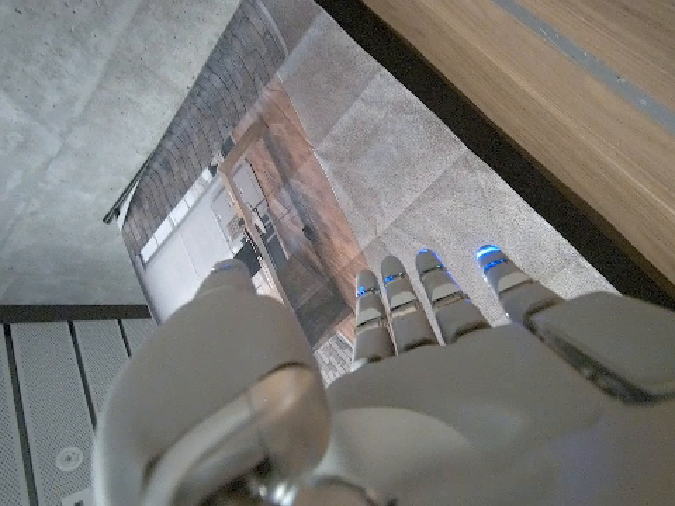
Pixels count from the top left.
Operator: Tell me the distance from the viewpoint to pixel x=297, y=308. Use meters.
Robot: 0.616 metres.
Operator: which is deeper pixel x=113, y=345 or pixel x=585, y=165
Robot: Pixel x=113, y=345.
Operator: Farther one, pixel x=581, y=291 or pixel x=423, y=83?
Robot: Pixel x=423, y=83.
